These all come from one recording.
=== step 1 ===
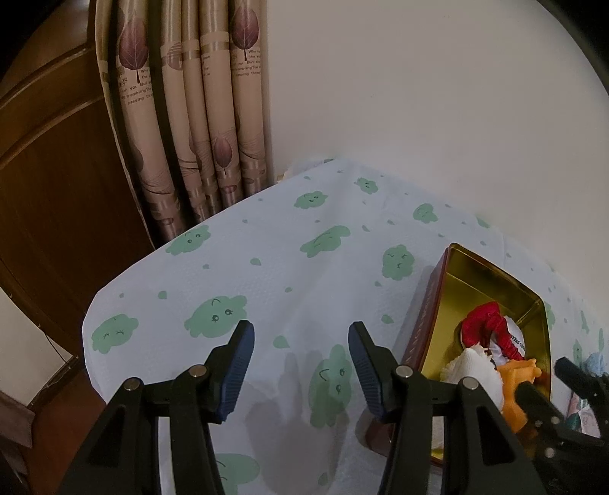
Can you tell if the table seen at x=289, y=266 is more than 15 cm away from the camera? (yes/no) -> yes
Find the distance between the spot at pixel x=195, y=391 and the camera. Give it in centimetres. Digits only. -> 6.3
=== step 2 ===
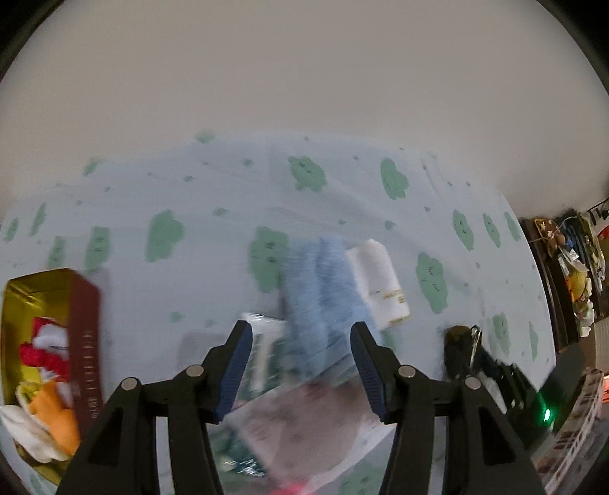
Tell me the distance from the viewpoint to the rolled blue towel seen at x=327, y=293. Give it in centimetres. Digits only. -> 15.8
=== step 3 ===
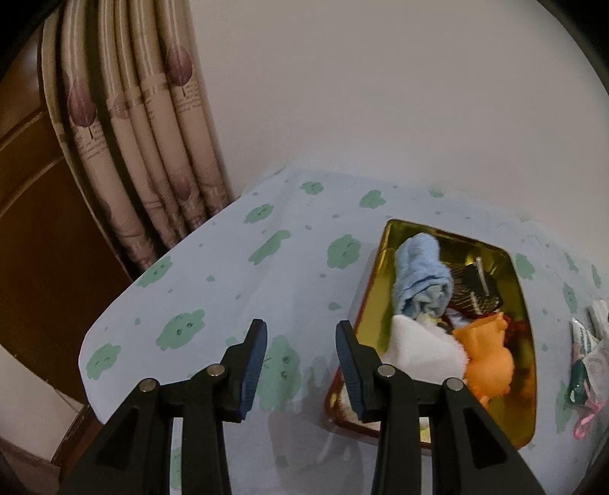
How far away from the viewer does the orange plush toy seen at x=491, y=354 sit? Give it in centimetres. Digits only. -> 13.0
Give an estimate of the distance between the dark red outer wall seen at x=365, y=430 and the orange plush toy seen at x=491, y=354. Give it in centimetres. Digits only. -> 11.8
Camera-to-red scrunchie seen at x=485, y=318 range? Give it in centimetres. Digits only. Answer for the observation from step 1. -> 18.1
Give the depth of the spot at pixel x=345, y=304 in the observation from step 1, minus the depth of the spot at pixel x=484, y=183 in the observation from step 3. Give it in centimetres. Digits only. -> -10.5
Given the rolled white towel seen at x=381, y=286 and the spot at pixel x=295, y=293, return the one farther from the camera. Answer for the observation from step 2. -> rolled white towel seen at x=381, y=286
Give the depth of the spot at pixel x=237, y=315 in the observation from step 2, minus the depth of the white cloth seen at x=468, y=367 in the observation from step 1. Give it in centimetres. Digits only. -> 8.3
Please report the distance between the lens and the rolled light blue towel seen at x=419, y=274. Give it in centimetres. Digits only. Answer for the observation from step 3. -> 18.3
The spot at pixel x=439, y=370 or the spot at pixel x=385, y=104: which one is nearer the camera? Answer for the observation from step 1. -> spot at pixel x=439, y=370
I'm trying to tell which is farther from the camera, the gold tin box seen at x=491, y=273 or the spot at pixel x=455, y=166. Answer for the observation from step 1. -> spot at pixel x=455, y=166
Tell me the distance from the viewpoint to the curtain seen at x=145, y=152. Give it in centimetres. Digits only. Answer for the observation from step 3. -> 47.6
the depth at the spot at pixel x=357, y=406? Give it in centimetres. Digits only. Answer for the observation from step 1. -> 15.8
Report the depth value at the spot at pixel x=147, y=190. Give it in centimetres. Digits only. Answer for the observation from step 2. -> 23.3
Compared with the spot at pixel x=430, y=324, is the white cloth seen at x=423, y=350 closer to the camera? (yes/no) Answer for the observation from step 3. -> yes
